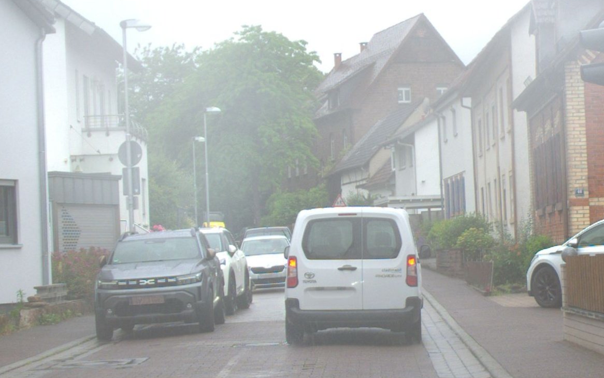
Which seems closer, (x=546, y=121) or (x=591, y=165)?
(x=591, y=165)

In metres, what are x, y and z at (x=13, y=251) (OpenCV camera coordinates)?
(-5.26, 1.13, 32.55)

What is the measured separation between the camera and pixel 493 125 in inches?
2592

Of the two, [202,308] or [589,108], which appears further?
[589,108]

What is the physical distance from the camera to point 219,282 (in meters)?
27.2

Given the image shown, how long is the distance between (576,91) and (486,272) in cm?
618

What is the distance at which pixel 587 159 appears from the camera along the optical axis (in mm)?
37006

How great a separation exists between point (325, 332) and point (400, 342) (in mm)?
1048

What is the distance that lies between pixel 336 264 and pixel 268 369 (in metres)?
3.04

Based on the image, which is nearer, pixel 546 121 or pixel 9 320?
pixel 9 320

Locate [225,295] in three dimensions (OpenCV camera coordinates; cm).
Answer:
(-117, 161, 2703)

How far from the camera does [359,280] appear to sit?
73.0 feet

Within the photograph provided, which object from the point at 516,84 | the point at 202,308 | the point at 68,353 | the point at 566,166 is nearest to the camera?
the point at 68,353

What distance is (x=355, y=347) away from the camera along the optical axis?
22333mm

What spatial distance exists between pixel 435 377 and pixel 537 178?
1271 inches

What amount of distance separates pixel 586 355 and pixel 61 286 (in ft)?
55.2

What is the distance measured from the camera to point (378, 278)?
72.9 feet

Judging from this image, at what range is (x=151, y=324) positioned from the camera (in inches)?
1061

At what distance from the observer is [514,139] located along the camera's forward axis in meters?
55.9

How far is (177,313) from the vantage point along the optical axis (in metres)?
27.0

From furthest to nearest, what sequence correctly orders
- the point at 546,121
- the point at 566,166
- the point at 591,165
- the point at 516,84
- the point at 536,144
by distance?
the point at 516,84 → the point at 536,144 → the point at 546,121 → the point at 566,166 → the point at 591,165

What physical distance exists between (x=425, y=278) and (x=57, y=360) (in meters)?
4.94

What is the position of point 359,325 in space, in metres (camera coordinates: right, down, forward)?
(0.74, 1.76, 22.88)
